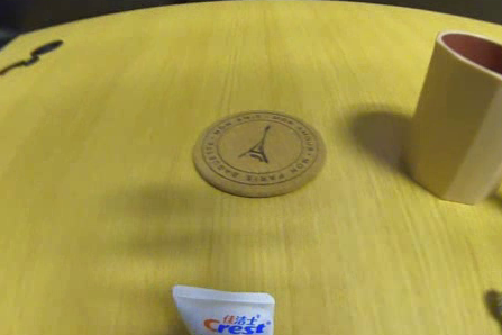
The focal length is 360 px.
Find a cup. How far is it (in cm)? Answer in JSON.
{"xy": [486, 93], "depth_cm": 13.9}
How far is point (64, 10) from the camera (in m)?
0.45
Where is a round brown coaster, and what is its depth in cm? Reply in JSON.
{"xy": [262, 150], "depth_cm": 23.9}
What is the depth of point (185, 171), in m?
0.23
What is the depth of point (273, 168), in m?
0.23
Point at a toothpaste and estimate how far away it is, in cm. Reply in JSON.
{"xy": [227, 316], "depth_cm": 13.5}
